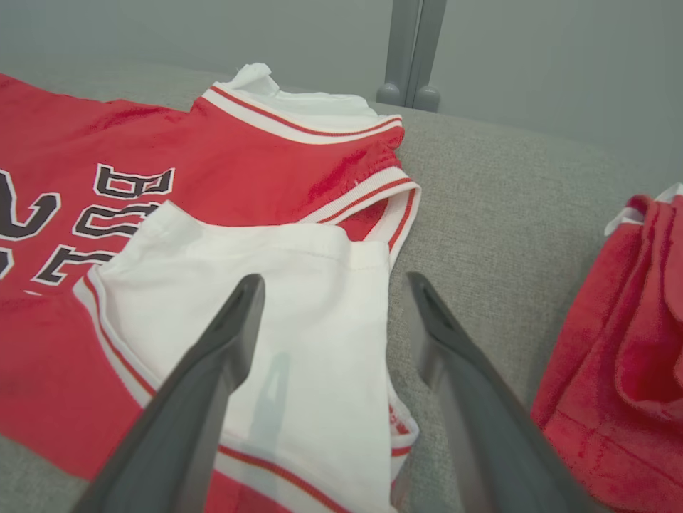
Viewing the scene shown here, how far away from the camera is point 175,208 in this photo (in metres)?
0.18

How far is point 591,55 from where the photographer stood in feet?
1.29

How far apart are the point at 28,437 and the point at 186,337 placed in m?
0.07

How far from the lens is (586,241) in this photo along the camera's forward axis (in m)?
0.21

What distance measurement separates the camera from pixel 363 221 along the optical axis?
0.664 feet

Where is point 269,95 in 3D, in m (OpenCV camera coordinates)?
(-0.055, -0.123, 0.264)

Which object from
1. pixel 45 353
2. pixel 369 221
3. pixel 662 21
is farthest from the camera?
pixel 662 21

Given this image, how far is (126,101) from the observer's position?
249 mm

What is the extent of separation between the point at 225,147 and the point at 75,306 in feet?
0.42

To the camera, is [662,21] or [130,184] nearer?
[130,184]

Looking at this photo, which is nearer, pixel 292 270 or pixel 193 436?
pixel 193 436

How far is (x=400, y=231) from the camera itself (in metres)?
0.20

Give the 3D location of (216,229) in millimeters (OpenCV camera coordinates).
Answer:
(-69, -15, 191)

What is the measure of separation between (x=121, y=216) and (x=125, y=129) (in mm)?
75

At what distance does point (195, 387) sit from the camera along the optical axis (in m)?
0.07

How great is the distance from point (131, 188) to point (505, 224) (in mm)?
228

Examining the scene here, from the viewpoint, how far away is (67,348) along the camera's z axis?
0.15 metres

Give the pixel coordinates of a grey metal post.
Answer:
[406, 49]
